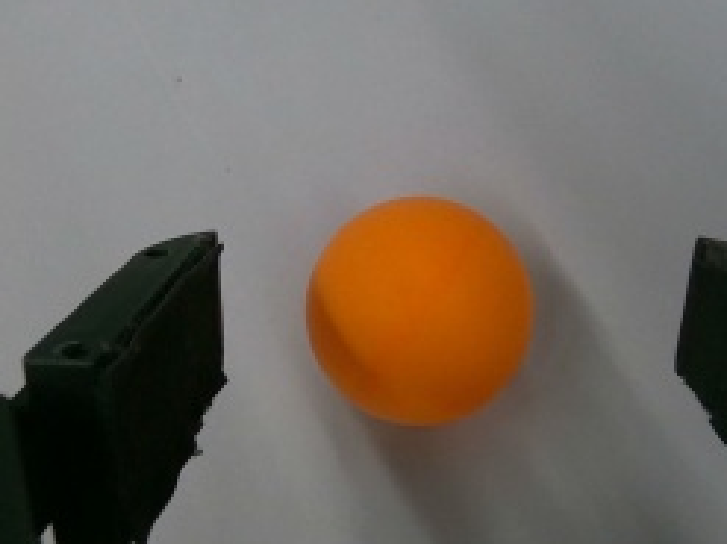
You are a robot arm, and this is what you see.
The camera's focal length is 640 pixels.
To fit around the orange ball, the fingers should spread 3.8 centimetres.
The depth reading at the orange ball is 9.9 centimetres.
